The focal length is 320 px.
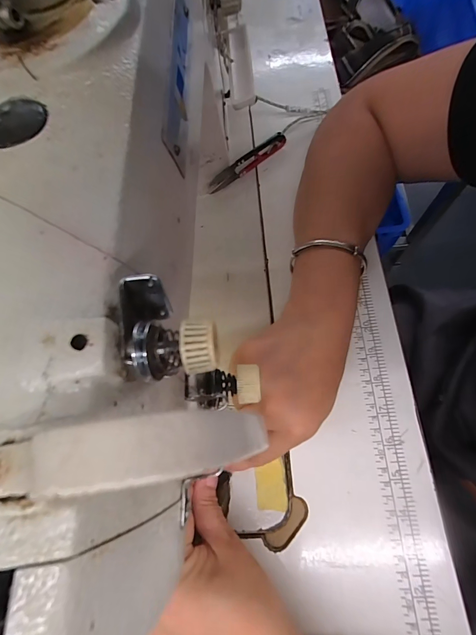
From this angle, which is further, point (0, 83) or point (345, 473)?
point (345, 473)

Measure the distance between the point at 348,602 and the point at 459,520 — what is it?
0.649 feet

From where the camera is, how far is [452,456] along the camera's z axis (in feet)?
1.16

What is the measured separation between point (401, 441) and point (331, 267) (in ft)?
0.51

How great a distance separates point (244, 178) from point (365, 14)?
0.60m

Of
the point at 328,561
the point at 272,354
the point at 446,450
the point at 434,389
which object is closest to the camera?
the point at 272,354

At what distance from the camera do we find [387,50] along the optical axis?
581mm

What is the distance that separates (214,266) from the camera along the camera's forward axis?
33.1cm

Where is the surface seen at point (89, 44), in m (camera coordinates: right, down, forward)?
(-0.052, -0.096, 0.113)

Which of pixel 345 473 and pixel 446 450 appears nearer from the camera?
pixel 345 473

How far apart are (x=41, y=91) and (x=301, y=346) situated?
188mm

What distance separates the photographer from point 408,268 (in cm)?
105.6

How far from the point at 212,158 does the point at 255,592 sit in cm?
35.6

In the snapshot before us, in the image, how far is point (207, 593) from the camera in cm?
19.0

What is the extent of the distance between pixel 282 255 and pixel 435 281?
37.09 inches

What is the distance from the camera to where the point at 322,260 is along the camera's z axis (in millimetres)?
255

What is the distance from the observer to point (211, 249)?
13.28 inches

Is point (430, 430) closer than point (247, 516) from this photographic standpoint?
No

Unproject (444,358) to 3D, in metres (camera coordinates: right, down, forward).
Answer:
(0.259, 0.051, 0.403)

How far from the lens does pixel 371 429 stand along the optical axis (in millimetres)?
270

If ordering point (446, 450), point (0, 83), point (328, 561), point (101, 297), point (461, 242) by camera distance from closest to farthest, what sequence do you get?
point (101, 297)
point (0, 83)
point (328, 561)
point (446, 450)
point (461, 242)

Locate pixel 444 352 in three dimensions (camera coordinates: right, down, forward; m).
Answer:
(0.261, 0.045, 0.405)

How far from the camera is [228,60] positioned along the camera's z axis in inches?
12.52
